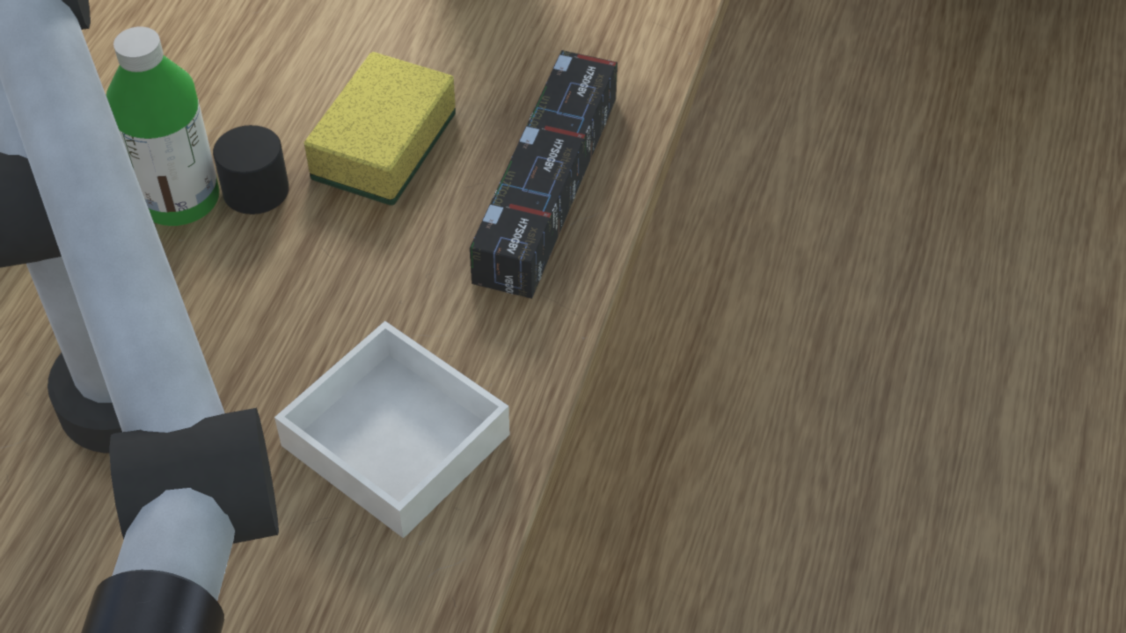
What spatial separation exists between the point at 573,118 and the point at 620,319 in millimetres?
848

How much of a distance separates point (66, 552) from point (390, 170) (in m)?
0.346

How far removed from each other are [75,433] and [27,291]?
0.148m

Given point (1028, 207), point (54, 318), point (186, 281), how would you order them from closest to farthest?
point (54, 318) < point (186, 281) < point (1028, 207)

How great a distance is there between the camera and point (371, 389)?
104.2cm

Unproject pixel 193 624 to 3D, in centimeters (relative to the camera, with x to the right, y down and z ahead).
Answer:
(-16.5, 13.8, 70.0)

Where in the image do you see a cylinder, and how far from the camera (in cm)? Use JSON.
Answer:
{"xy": [251, 169], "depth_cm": 111.1}

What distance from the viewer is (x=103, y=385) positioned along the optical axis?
0.981 m

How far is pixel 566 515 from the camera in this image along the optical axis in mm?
1803

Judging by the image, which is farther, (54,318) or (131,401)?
(54,318)

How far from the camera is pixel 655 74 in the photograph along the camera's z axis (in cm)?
124.0

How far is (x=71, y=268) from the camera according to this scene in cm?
80.9

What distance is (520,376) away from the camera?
3.457ft

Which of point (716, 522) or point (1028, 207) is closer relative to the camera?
point (716, 522)

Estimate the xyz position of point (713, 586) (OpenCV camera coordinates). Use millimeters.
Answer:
(168, 302, 1746)

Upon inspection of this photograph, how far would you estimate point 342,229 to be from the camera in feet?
3.726

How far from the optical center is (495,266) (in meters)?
1.080

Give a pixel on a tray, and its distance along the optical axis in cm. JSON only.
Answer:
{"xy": [393, 427], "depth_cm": 102.4}

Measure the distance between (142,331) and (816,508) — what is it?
116.4cm
